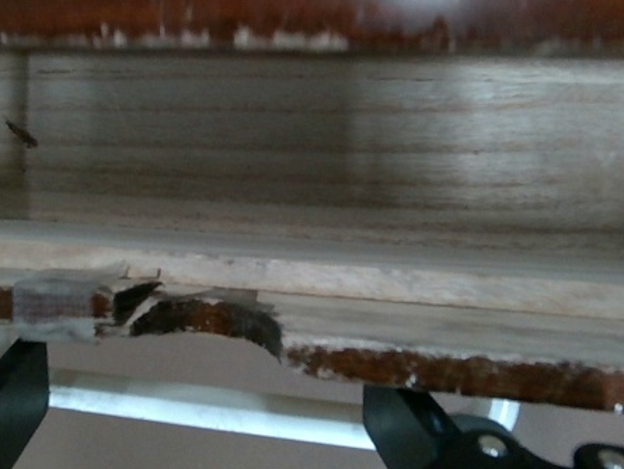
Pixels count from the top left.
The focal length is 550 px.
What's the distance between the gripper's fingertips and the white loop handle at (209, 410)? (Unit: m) 0.025 m
